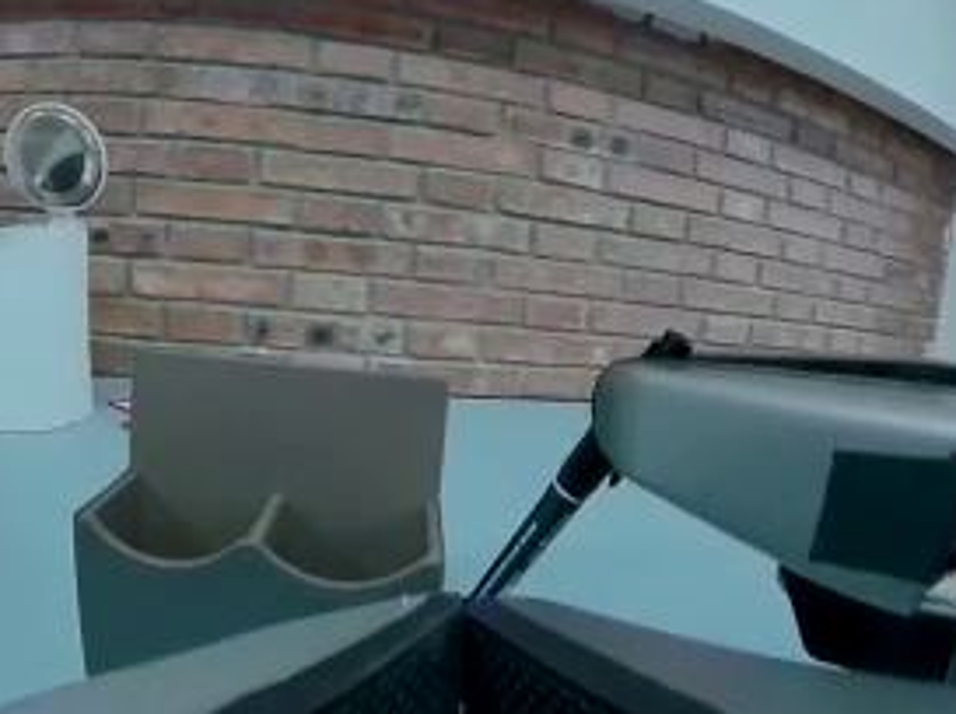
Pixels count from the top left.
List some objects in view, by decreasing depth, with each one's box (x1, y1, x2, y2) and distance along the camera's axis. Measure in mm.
- round mirror: [4, 102, 109, 214]; 502 mm
- gray storage box: [74, 350, 448, 676]; 236 mm

